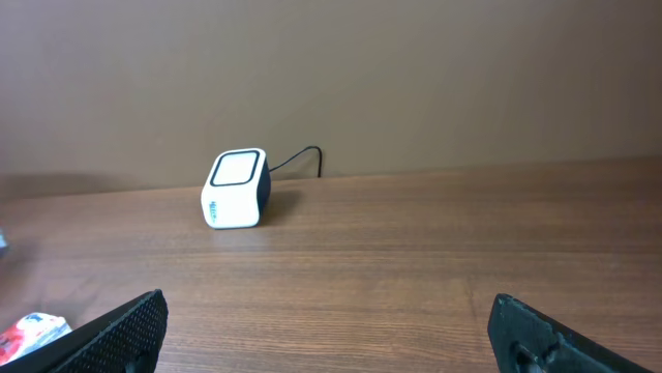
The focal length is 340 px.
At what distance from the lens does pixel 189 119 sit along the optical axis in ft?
2.104

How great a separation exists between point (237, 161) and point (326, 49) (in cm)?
23.3

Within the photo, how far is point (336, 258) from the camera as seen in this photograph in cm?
41.7

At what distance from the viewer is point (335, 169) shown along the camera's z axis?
643 millimetres

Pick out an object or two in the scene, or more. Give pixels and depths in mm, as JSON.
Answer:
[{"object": "tissue pack", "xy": [31, 334], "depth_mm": 329}, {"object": "white barcode scanner", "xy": [236, 189], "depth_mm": 500}]

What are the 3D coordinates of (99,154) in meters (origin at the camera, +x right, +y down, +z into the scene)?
(-0.488, -0.065, 0.712)

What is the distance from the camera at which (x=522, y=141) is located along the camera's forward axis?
22.46 inches

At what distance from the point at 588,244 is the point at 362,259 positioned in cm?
25.6

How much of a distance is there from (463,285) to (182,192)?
1.834 feet

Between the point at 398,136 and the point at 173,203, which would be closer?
the point at 398,136

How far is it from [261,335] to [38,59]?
68.9 cm

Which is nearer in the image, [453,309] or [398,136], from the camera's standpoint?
[453,309]

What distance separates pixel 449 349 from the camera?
28.2 cm

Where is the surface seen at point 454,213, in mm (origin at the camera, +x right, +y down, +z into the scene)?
(178, 40, 471)

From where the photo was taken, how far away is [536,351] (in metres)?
0.074

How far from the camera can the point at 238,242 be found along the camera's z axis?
481 millimetres

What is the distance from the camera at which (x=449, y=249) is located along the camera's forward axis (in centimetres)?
40.1

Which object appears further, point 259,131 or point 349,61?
point 259,131
